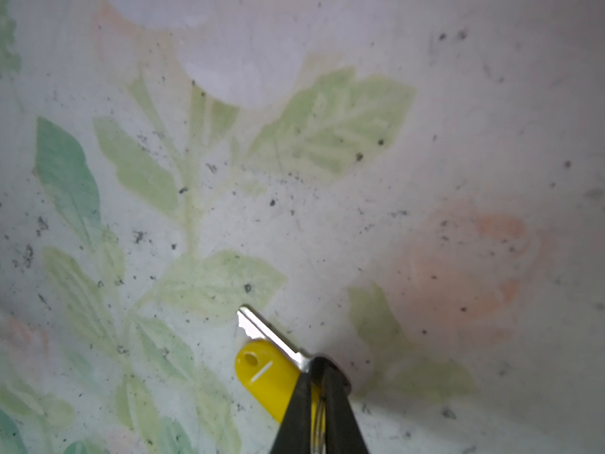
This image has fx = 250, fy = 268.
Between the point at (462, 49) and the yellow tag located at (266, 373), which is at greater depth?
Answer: yellow tag located at (266, 373)
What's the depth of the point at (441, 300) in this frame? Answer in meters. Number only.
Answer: 0.081
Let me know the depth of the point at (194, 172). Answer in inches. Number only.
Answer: 3.9
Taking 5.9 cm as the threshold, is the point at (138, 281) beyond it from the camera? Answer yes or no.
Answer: Yes
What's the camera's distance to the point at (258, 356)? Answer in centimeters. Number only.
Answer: 10.2
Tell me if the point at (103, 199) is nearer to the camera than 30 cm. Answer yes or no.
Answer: Yes
